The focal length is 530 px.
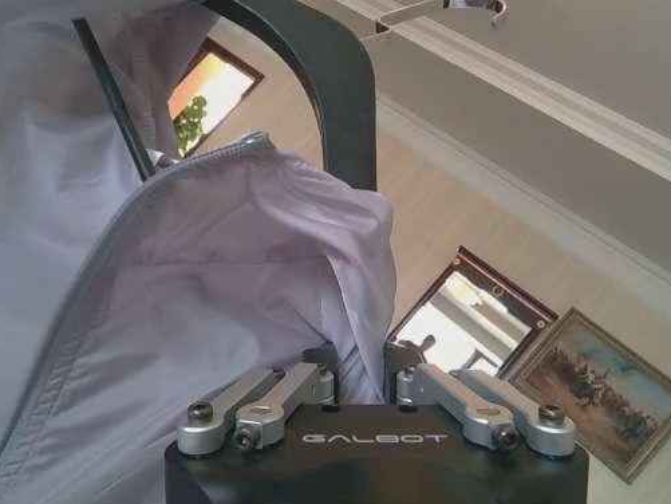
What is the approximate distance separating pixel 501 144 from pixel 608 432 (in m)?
1.827

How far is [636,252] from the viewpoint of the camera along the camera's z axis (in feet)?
10.617

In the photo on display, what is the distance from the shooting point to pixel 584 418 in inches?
120.22

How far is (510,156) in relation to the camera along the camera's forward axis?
340.3cm

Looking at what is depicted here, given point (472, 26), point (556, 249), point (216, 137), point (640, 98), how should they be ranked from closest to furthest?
point (640, 98), point (472, 26), point (556, 249), point (216, 137)

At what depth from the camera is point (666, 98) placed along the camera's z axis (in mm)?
2188

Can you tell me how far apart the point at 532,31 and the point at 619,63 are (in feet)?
1.426

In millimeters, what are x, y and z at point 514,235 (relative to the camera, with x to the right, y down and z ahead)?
(1216, -114, 3556)

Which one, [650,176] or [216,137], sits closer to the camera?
[650,176]

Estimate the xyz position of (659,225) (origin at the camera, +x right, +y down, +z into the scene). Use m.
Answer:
(1.738, -0.141, 2.801)

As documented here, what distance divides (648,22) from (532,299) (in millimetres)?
1808

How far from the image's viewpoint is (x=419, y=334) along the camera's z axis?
3.432m

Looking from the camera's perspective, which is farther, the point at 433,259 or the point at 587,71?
the point at 433,259

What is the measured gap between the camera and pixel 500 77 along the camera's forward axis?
281.2 centimetres

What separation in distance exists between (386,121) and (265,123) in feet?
3.378

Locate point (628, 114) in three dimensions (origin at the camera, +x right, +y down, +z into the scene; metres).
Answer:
(1.384, -0.649, 2.450)

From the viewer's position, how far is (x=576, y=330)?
127.48 inches

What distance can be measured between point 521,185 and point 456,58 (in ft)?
3.635

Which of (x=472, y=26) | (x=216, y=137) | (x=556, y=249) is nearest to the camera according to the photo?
(x=472, y=26)

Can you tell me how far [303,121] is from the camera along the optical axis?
14.350ft

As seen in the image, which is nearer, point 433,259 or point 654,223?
point 654,223

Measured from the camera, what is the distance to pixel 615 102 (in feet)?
8.006

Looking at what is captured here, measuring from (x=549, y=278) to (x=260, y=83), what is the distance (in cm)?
293.6
